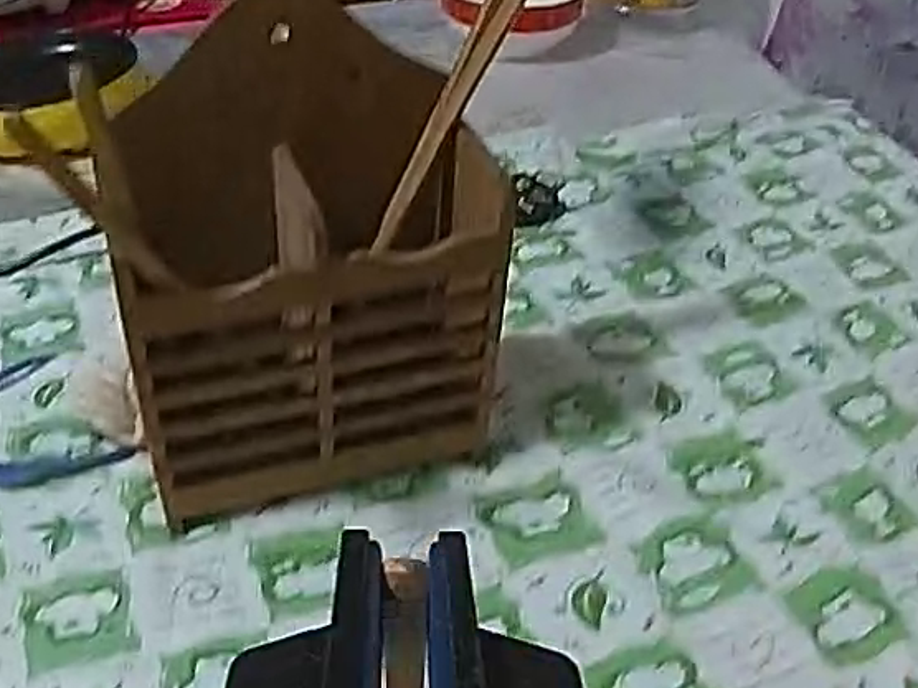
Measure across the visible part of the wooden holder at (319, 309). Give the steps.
Actual size ≈ 14.3 cm
Opposite edges: (112, 268), (516, 228)
Apparent size = √((516 − 112)² + (268 − 228)²) = 406 px
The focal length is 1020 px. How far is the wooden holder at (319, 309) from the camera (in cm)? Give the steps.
Distance = focal length × actual size / apparent size = 1020 × 14.3 / 406 = 35.9 cm
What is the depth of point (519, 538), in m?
0.393
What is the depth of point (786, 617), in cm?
35.7
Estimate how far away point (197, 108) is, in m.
0.357
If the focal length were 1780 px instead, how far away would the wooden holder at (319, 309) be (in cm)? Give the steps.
Distance = focal length × actual size / apparent size = 1780 × 14.3 / 406 = 62.7 cm
